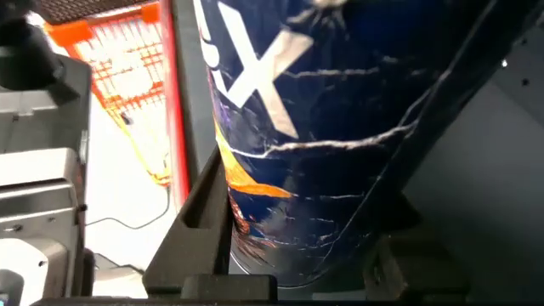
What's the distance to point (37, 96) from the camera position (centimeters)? 38.1 centimeters
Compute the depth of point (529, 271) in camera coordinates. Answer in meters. 0.179 meters
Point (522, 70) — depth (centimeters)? 24.5 centimeters
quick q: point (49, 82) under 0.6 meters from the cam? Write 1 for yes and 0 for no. 1
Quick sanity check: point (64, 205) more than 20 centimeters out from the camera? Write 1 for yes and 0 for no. 1
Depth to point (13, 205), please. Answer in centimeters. 31.4 centimeters
